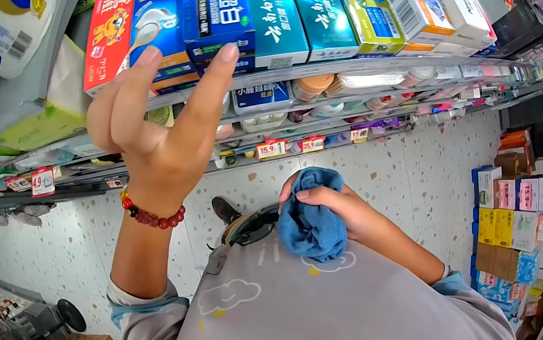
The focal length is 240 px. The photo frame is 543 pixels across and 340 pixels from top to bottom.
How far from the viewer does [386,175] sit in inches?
57.42

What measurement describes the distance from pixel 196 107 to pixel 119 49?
0.088 meters

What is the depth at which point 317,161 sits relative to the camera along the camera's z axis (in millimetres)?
1435

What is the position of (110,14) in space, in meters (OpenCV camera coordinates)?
(-0.142, -0.130, 0.137)

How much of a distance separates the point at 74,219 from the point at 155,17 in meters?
1.657

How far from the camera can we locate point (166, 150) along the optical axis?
157 mm

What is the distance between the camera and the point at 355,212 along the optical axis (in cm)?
29.0

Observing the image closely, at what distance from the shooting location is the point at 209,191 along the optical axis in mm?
1347

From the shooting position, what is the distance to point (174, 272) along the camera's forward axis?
4.251 ft

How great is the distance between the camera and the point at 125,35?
13.9 cm

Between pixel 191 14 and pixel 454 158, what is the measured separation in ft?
6.923

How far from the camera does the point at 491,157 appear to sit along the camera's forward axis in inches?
60.44

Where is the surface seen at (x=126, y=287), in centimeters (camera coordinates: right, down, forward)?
(-19.2, 16.3, 24.7)

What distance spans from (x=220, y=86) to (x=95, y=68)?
11.0 cm

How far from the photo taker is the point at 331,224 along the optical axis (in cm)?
26.4

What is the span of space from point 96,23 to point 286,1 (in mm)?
176

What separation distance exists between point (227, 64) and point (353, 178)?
142.8cm

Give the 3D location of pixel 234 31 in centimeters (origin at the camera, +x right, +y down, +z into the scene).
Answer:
(-2.4, -8.7, 13.2)
